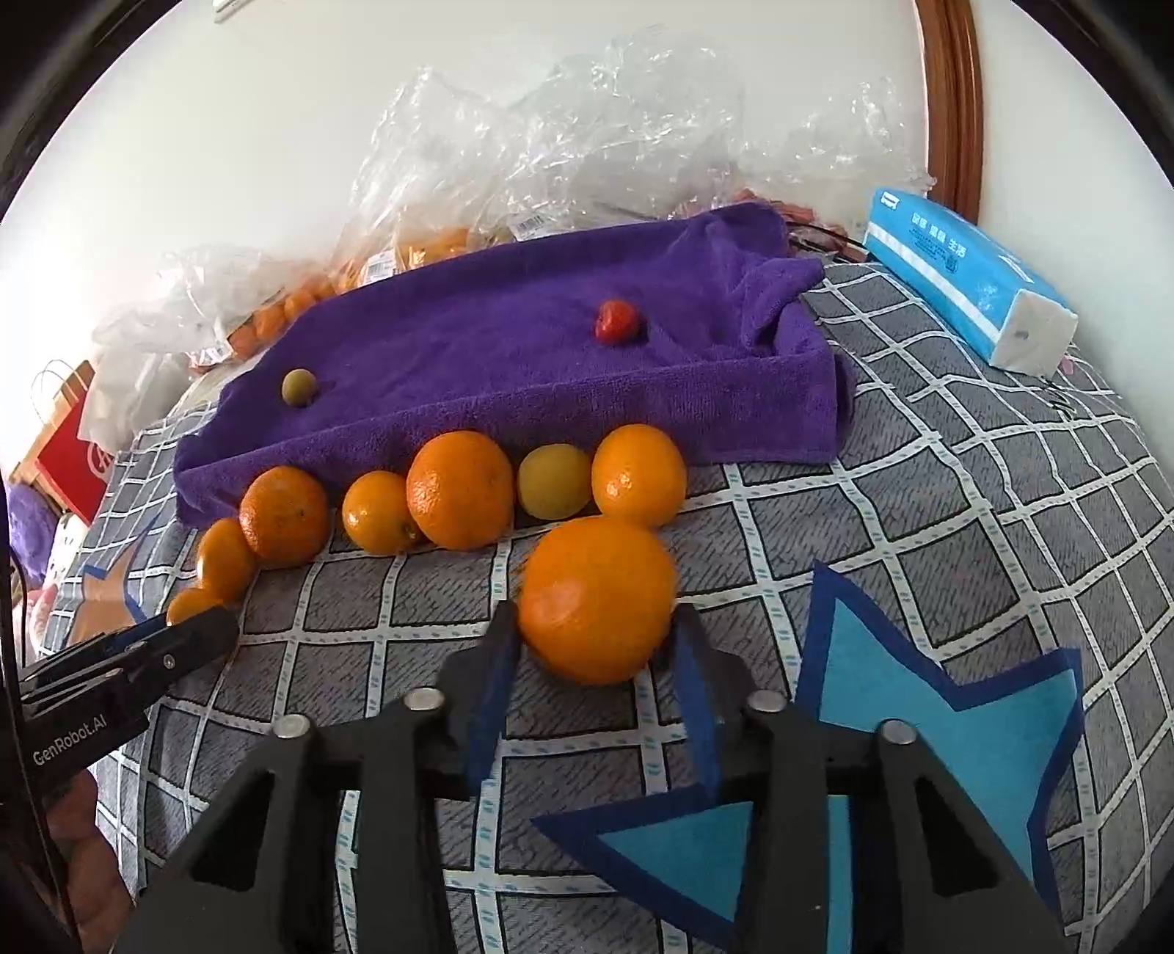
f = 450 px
Which lies at a shorter distance from the camera: the purple towel at column 486, row 343 or the green fruit at column 556, row 472?
=> the green fruit
In this image, which is closer: the small red fruit at column 617, row 323 or the orange at column 596, row 597?
=> the orange
Is the orange at column 596, row 597's width under 70 millimeters? Return a boolean.
=> true
Estimate how far from the lens the blue tissue pack is. In millimetres, please. Roughly is fine.
=> 199 millimeters
